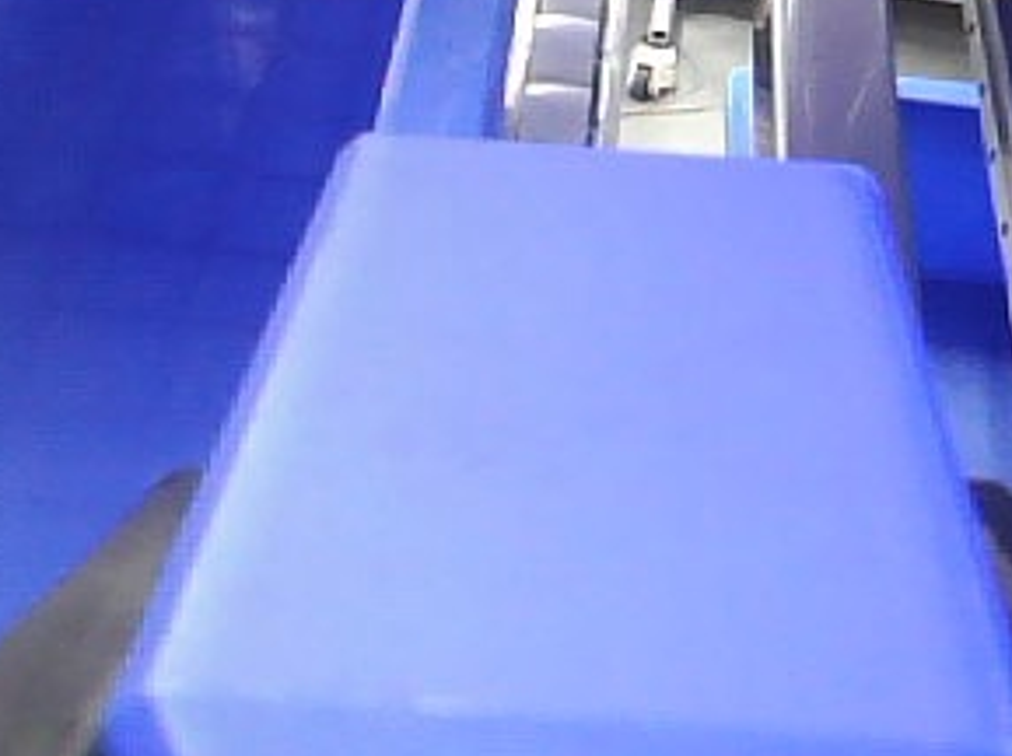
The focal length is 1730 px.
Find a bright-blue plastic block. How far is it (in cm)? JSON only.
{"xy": [572, 719], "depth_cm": 7.6}
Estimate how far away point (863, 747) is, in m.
0.076
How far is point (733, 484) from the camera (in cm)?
9.2
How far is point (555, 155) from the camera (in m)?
0.134
